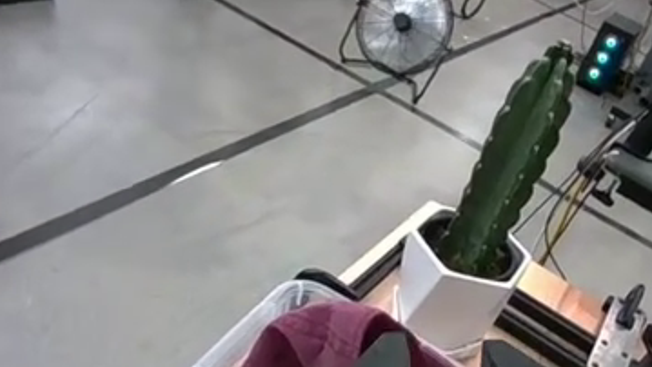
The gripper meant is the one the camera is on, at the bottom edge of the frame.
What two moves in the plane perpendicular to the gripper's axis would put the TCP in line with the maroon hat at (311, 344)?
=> In gripper coordinates, pointing the fingers straight at the maroon hat at (311, 344) calls for a shift of 77 mm left and 154 mm down.
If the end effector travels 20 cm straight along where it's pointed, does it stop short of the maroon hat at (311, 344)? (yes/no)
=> yes
